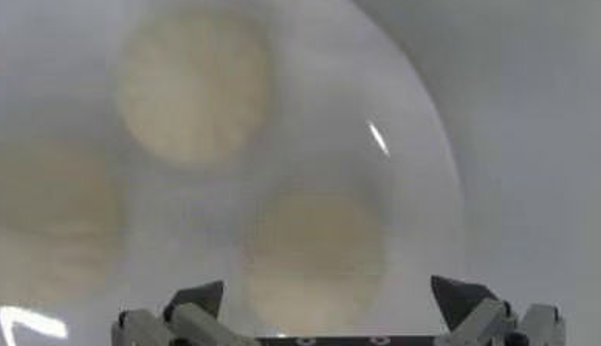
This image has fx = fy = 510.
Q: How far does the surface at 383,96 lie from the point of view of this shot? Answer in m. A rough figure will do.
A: 0.29 metres or so.
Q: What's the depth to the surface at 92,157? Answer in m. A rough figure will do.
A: 0.26 metres or so.
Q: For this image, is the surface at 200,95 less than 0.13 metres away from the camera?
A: Nope
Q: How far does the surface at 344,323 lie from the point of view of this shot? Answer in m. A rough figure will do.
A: Depth: 0.30 metres.
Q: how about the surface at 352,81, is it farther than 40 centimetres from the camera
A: Nope
